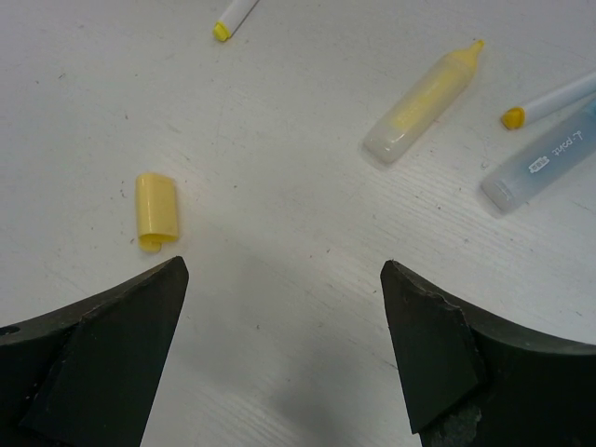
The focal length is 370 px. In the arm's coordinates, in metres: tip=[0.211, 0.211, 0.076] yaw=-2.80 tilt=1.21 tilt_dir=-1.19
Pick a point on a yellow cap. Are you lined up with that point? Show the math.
Yellow cap: pixel (514, 118)
Spot straight below the gripper: (298, 291)
Error right in the picture ≈ 0.130 m
Error up in the picture ≈ 0.099 m
Picture right, in the arm's axes = (cos(yaw), sin(yaw)) = (cos(-2.80), sin(-2.80)) = (-0.942, -0.335)
Picture up, in the arm's axes = (-sin(yaw), cos(yaw)) = (0.335, -0.942)
Move = error right × picture right + error up × picture up = 0.130 × (-0.942, -0.335) + 0.099 × (0.335, -0.942) = (-0.089, -0.137) m
Goal = tip + move = (0.211, 0.211) + (-0.089, -0.137) = (0.122, 0.074) m
Length of the move = √((-0.089)² + (-0.137)²) = 0.163 m
Lined up (within 0.02 m)? 0.163 ≥ 0.02, so no
